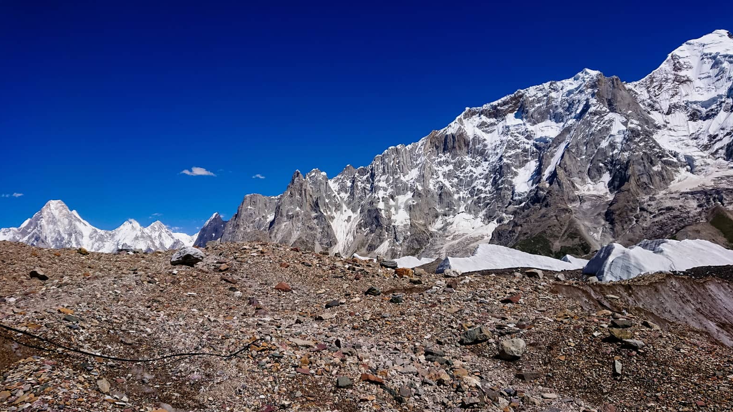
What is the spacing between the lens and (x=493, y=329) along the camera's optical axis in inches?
707

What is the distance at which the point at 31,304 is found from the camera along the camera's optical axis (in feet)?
51.9

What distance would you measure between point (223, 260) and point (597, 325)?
63.9 ft

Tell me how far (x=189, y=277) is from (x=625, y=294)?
3245 cm

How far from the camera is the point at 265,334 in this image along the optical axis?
627 inches

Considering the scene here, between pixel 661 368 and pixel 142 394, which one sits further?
pixel 661 368

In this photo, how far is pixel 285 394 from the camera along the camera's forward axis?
486 inches

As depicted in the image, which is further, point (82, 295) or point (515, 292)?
point (515, 292)

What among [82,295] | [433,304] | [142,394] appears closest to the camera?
[142,394]

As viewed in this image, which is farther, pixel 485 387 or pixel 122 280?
pixel 122 280

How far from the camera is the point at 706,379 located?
45.2 ft

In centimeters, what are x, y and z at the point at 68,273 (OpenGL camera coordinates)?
(-1463, -334, -2063)

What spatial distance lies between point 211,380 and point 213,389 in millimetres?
455

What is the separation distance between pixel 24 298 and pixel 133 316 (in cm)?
465

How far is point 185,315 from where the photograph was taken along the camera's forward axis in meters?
17.3

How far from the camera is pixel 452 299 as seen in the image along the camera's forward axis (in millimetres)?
21353

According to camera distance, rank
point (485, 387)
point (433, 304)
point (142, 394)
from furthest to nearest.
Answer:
point (433, 304) → point (485, 387) → point (142, 394)

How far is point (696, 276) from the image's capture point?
52.6 m

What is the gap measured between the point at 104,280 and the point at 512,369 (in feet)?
60.4

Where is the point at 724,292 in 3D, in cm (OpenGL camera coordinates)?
(3428, -828, -4011)

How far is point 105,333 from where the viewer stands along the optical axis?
46.8ft

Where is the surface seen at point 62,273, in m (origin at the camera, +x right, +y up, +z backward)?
(-14.93, -3.31, -20.63)

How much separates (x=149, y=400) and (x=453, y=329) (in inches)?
461
